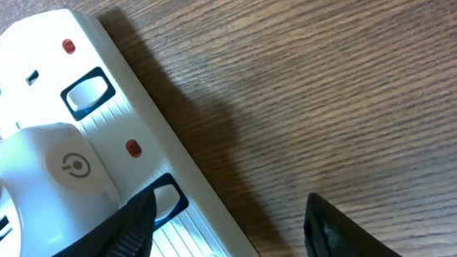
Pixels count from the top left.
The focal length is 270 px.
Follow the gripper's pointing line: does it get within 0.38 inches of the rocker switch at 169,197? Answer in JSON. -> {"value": false}
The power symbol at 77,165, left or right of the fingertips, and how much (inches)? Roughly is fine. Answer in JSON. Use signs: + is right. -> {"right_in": -2}
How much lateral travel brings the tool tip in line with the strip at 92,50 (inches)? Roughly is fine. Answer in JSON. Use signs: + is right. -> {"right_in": -2}
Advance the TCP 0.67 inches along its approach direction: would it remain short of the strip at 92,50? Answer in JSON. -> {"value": true}
